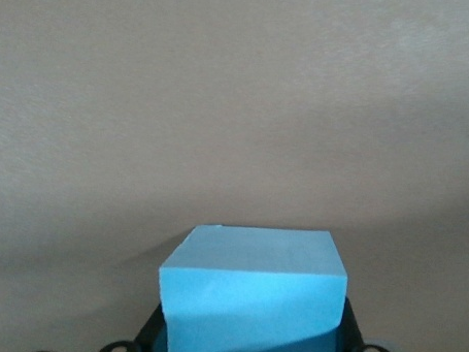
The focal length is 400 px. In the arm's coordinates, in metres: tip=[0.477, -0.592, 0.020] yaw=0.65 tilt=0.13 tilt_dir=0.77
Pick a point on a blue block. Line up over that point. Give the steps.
Blue block: pixel (255, 291)
Where the gripper would land: (256, 331)
Error right in the picture ≈ -0.002 m
Error up in the picture ≈ 0.028 m
Picture right, in the arm's axes = (cos(yaw), sin(yaw)) = (cos(0.65), sin(0.65)) = (0.796, 0.605)
Picture up, in the arm's axes = (-sin(yaw), cos(yaw)) = (-0.605, 0.796)
Move = error right * picture right + error up * picture up = -0.002 * (0.796, 0.605) + 0.028 * (-0.605, 0.796) = (-0.019, 0.021) m
Goal = tip + move = (0.477, -0.592) + (-0.019, 0.021) = (0.458, -0.571) m
Distance to move = sqrt((-0.019)^2 + 0.021^2) = 0.028 m
Lined up already (within 0.02 m)? 0.028 >= 0.02, so no
